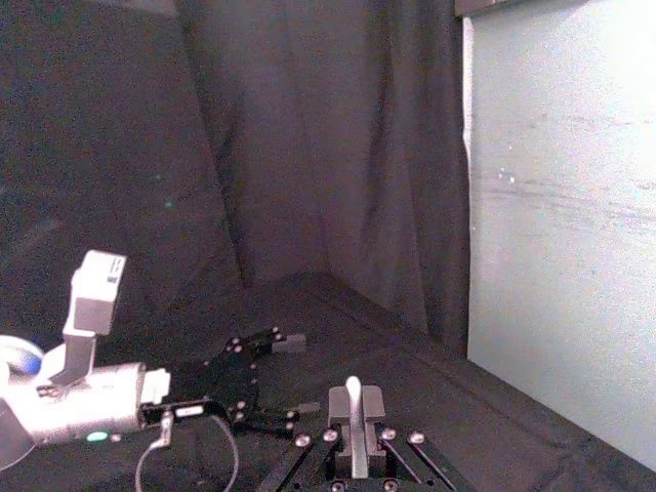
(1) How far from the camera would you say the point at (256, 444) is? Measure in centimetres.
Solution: 44.8
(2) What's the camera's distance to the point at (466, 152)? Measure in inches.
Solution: 31.9
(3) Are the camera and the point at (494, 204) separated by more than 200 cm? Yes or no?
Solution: no
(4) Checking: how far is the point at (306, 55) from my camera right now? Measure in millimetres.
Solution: 732
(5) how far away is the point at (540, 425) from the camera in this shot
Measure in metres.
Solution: 0.427
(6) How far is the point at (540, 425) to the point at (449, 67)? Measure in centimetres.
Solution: 62.2
